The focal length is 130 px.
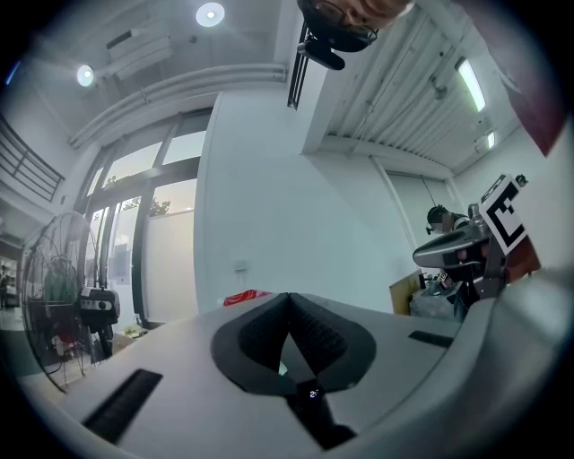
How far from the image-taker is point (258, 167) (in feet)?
4.498

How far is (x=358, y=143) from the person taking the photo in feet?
5.321

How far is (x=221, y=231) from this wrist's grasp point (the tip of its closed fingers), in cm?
113.4

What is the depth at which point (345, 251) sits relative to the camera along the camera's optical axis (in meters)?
1.217

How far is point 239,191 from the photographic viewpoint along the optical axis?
124.2 cm

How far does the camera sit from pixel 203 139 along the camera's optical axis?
5.966 ft

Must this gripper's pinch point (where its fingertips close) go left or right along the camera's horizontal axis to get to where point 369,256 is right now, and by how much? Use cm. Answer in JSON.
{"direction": "right", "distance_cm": 83.7}

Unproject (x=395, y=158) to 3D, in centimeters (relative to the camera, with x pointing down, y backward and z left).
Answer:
(-122.7, -182.4, -189.6)

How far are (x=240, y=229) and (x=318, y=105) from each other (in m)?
1.338

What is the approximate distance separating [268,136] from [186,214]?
1.425m

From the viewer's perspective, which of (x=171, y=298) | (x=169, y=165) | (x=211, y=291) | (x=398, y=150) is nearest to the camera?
(x=211, y=291)

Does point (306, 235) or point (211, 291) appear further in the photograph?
point (306, 235)

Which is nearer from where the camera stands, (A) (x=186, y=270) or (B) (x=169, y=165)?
(A) (x=186, y=270)

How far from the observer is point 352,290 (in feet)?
3.617

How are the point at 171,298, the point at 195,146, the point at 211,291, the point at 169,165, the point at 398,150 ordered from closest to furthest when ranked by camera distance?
the point at 211,291, the point at 171,298, the point at 169,165, the point at 195,146, the point at 398,150

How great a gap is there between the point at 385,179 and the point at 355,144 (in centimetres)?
67.4

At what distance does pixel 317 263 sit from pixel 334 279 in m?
0.214

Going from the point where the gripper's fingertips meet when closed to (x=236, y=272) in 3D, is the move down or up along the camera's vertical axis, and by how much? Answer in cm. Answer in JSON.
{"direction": "down", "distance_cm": 30.1}

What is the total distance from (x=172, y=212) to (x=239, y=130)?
1.390 m

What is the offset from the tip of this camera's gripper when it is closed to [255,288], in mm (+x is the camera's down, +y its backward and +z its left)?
(417, -888, 251)

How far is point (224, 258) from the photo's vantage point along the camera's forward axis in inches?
40.53

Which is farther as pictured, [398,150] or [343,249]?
[398,150]

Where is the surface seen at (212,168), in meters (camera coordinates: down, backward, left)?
(-0.653, -1.284, 0.798)

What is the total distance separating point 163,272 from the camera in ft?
3.809

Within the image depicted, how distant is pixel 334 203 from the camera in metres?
1.371

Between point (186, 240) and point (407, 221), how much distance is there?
2778 mm

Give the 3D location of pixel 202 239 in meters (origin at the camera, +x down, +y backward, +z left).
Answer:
(0.096, -1.030, 0.704)
